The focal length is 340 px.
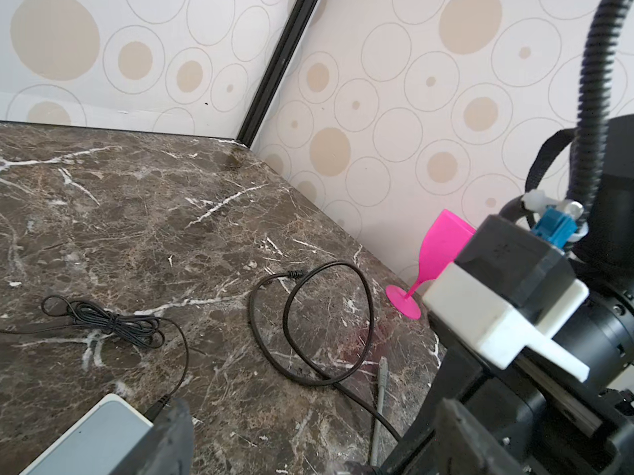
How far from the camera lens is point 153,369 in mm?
277

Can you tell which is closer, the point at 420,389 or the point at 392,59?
the point at 420,389

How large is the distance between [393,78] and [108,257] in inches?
23.76

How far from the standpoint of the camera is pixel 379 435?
1.155ft

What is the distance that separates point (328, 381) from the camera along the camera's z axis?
14.33 inches

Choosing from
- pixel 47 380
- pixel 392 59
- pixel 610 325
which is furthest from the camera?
pixel 392 59

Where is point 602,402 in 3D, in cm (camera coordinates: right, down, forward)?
(12.9, 7.0, 15.6)

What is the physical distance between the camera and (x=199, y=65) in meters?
0.63

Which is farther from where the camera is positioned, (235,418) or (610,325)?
(235,418)

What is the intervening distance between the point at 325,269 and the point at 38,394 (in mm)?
385

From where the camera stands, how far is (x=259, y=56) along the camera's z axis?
73.9 centimetres

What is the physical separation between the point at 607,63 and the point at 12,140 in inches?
21.10

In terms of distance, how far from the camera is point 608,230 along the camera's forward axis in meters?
0.17

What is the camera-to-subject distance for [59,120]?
1.623 feet

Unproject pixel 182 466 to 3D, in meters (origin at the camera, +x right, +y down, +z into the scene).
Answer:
(-0.034, 0.054, 0.087)

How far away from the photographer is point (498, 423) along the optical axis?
16.5cm

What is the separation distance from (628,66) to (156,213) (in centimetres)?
74.1

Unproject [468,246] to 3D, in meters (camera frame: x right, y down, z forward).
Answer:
(0.062, 0.003, 0.139)

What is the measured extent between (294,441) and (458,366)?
0.18m

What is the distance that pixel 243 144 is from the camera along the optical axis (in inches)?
30.71

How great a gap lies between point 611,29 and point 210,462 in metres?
0.31

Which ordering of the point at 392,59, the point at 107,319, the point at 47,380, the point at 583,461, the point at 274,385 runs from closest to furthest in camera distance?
the point at 583,461, the point at 47,380, the point at 107,319, the point at 274,385, the point at 392,59

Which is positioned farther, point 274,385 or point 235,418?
point 274,385
